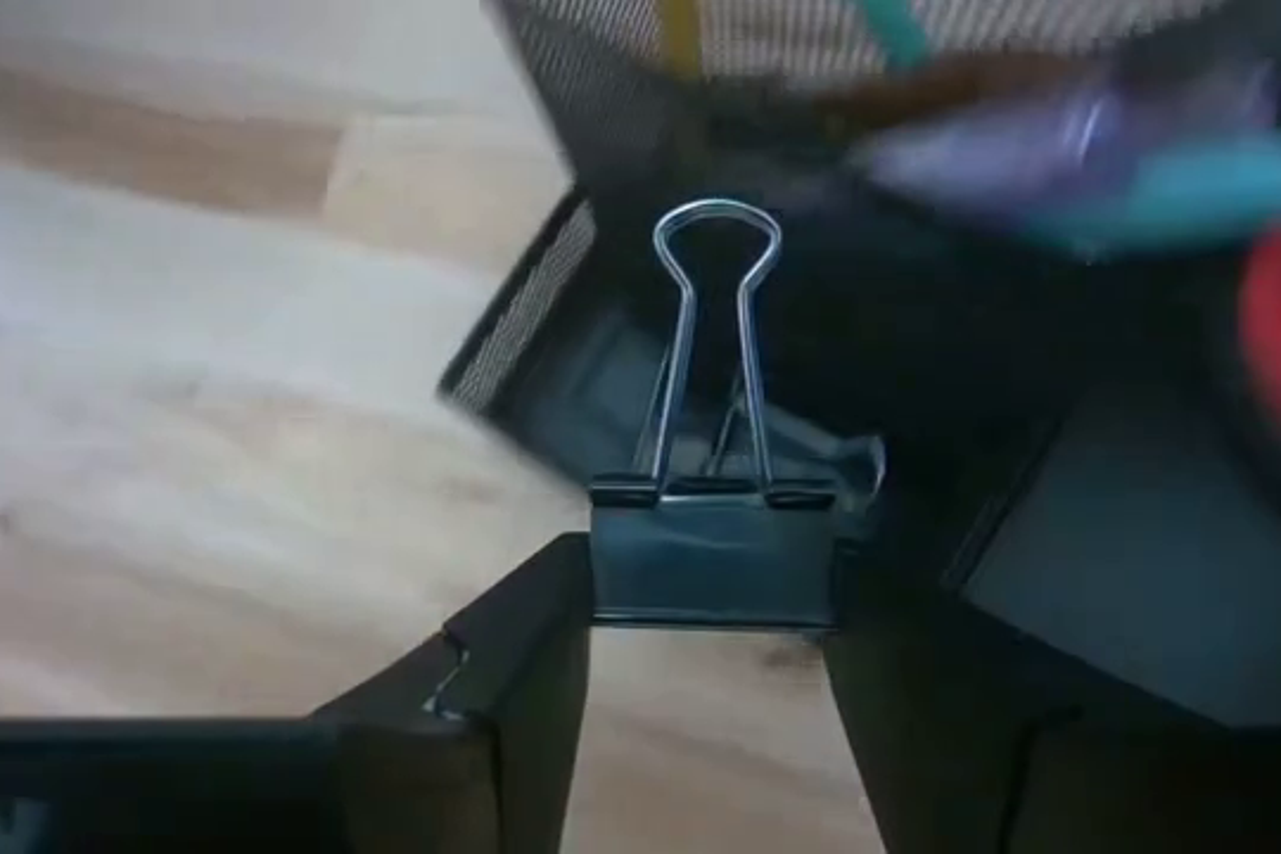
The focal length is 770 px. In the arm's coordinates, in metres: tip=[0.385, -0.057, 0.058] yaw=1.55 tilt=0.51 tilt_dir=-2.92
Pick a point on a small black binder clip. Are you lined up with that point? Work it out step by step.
Small black binder clip: at (712, 546)
Where the gripper would land: (707, 561)
Gap right in the picture: about 0.001 m
Gap up in the picture: about 0.002 m
Picture right, in the arm's axes = (cos(yaw), sin(yaw)) = (cos(1.55), sin(1.55)) = (0.021, 1.000)
Picture up, in the arm's axes = (-sin(yaw), cos(yaw)) = (-1.000, 0.021)
Move = gap right * picture right + gap up * picture up = 0.001 * (0.021, 1.000) + 0.002 * (-1.000, 0.021) = (-0.002, 0.001) m
Target = tip + move = (0.385, -0.057) + (-0.002, 0.001) = (0.383, -0.056) m
Length of the move = sqrt((-0.002)^2 + 0.001^2) = 0.002 m
Lined up (within 0.02 m)? 0.002 < 0.02, so yes
